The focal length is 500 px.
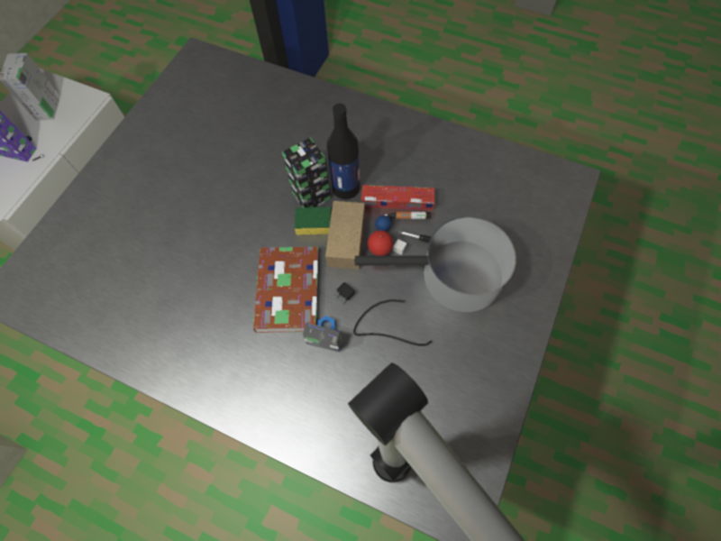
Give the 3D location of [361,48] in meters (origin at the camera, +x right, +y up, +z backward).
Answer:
(0.007, 1.202, -2.702)

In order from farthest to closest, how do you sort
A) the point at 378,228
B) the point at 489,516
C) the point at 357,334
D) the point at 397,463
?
the point at 378,228
the point at 357,334
the point at 397,463
the point at 489,516

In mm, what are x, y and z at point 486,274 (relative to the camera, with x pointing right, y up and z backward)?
(311, -10, -1236)

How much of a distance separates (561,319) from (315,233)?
122.6 cm

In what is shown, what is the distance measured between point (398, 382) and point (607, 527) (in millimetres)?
1610

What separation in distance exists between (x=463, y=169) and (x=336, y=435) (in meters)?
0.776

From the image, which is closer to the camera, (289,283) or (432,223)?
(289,283)

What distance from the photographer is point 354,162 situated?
1.216 meters

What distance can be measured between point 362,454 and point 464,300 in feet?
1.327

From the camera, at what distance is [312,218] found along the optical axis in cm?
127.6

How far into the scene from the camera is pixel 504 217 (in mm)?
1307

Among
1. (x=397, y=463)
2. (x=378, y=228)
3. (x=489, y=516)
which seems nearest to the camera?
(x=489, y=516)

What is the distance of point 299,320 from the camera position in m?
1.171

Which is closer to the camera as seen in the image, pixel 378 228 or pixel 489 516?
pixel 489 516

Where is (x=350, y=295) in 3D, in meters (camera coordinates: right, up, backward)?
(-0.025, -0.060, -1.206)

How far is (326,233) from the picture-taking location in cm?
129.3

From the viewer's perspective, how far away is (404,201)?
4.241 ft

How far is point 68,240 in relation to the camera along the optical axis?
1.308 metres

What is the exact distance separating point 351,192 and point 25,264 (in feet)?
2.809

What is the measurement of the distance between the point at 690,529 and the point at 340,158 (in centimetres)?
172.7

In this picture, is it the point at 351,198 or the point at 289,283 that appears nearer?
the point at 289,283

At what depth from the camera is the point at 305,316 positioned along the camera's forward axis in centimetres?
117.5

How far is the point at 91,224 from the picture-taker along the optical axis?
4.356 ft
